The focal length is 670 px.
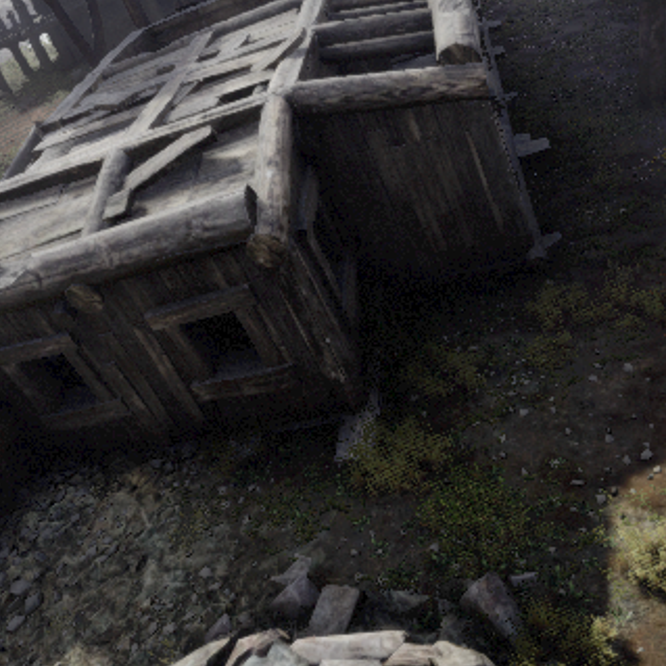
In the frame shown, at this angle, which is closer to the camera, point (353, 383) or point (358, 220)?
point (353, 383)

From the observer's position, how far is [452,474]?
655cm

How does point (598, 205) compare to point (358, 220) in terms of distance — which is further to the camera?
point (598, 205)

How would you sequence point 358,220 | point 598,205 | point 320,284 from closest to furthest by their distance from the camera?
point 320,284
point 358,220
point 598,205

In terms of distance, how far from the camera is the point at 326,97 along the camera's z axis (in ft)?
26.4

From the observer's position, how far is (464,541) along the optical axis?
6498 millimetres

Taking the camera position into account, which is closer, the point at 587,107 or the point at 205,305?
the point at 205,305

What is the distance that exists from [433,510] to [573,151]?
24.8ft

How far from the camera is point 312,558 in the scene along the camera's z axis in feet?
22.8

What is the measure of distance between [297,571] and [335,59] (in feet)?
22.9

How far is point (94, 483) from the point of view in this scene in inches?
349

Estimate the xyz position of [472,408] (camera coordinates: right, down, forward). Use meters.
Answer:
(1.63, 0.87, 7.80)

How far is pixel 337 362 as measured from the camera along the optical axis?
7655 mm

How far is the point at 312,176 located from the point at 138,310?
263cm

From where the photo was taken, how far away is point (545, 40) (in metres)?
15.6

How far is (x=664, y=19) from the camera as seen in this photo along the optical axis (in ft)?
35.5

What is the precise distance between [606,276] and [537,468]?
10.0 ft

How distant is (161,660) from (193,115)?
6654mm

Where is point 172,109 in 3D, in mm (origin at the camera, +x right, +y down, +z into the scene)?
(-2309, -3216, 9529)

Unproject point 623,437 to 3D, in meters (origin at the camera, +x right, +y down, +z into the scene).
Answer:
(2.98, 1.07, 6.91)

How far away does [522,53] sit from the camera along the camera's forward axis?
50.7ft

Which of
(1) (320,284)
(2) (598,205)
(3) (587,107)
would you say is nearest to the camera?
(1) (320,284)

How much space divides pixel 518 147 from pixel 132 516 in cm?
844
